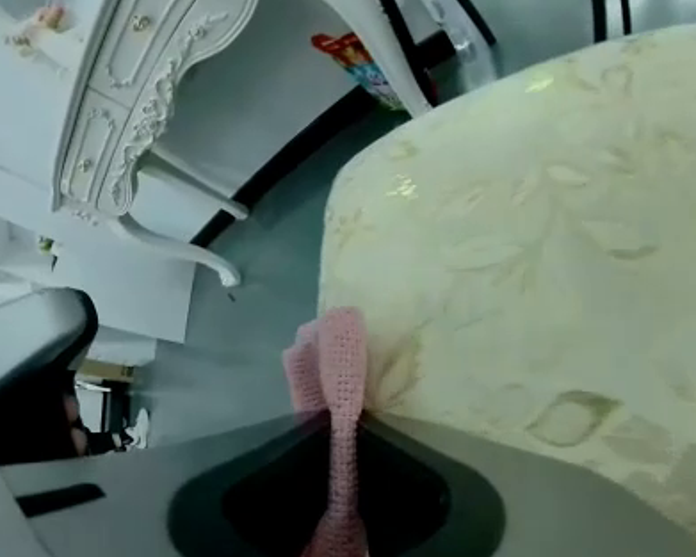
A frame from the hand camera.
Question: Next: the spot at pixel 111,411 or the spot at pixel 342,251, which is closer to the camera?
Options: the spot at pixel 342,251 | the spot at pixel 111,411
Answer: the spot at pixel 342,251

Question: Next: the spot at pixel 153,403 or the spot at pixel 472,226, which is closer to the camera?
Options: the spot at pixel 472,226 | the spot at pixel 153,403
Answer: the spot at pixel 472,226

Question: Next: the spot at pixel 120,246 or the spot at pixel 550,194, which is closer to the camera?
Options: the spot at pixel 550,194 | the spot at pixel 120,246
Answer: the spot at pixel 550,194

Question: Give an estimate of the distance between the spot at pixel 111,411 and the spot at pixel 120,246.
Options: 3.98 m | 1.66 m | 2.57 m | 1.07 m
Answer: 1.66 m

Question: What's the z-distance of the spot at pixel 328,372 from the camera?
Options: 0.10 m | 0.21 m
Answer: 0.10 m

